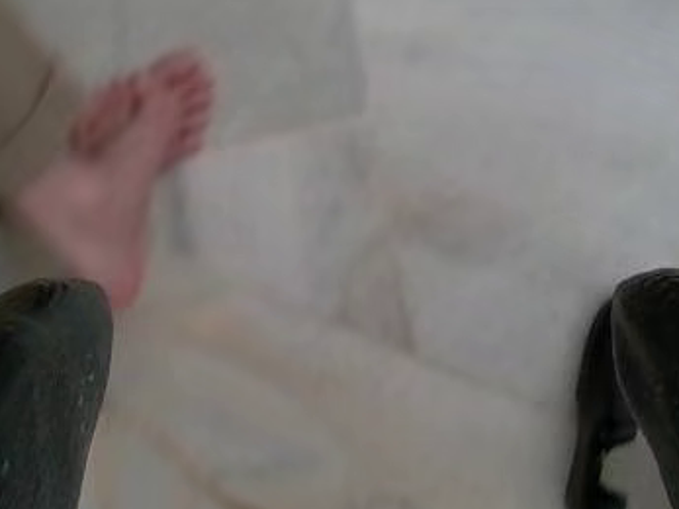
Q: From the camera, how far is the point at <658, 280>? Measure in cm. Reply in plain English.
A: Looking through the camera, the point at <658, 280> is about 9.6 cm away.
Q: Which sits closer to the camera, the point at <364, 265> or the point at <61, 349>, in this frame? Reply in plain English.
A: Checking the point at <364, 265> against the point at <61, 349>, the one with less depth is the point at <61, 349>.
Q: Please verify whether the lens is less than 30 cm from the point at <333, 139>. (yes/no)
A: No.
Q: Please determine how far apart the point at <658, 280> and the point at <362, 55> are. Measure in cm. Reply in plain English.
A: Going straight from the point at <658, 280> to the point at <362, 55> covers 65.5 cm.
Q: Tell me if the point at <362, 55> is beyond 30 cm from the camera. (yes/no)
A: Yes.
